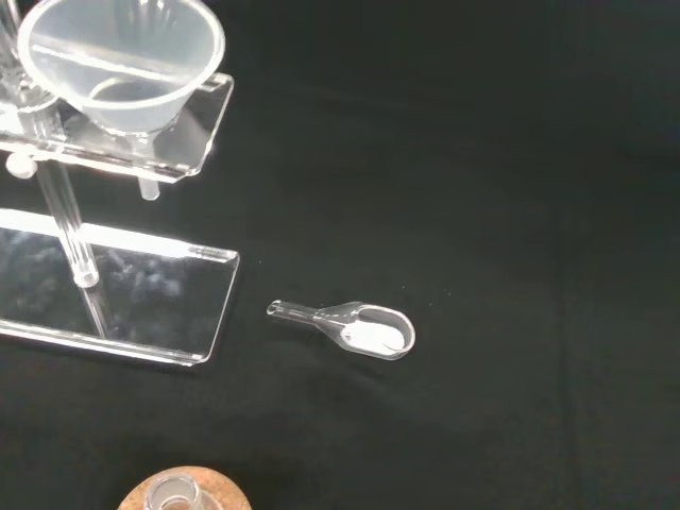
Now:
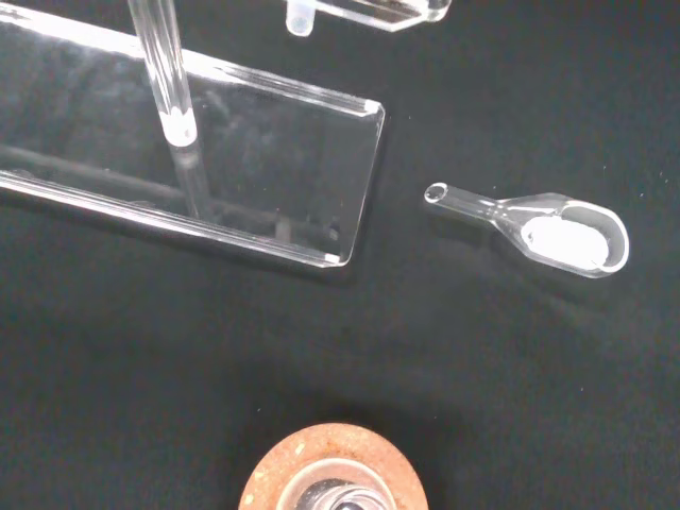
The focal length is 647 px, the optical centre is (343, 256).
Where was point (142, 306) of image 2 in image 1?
[50, 400]
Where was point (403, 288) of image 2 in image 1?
[250, 376]
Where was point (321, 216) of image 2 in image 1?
[189, 329]
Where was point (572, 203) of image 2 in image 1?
[367, 306]
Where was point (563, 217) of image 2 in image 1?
[365, 318]
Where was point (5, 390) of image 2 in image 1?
out of view
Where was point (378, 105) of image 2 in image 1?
[235, 253]
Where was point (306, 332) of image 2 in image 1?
[175, 411]
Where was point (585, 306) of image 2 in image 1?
[387, 380]
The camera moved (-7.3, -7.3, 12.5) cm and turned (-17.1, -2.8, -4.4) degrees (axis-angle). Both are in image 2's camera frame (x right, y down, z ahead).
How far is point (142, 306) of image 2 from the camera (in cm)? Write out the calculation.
Same point in image 1: (50, 400)
Lens distortion: small
With the camera's turn undone = (50, 400) rotated by (17.1, 2.8, 4.4) degrees = (89, 183)
Disparity in y = 183 - 306 = -123 px
Pixels from centre = 183 - 256 = -73 px
Depth = (focal length * move down - pixels from centre * move ahead) / disparity = (647 * (-7.3) - (-73) * 12.5) / (-123) = (-4723.1 - (-912.5)) / (-123) = -3810.6 / (-123) = 31.0 cm
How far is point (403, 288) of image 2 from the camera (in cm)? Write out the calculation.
Same point in image 1: (250, 376)
Lens distortion: small
With the camera's turn undone = (250, 376) rotated by (17.1, 2.8, 4.4) degrees = (282, 175)
Disparity in x = 282 - 403 = -121 px
Pixels from centre = 282 - 343 = -61 px
Depth = (focal length * move right - pixels from centre * move ahead) / disparity = (647 * (-7.3) - (-61) * 12.5) / (-121) = (-4723.1 - (-762.5)) / (-121) = -3960.6 / (-121) = 32.7 cm
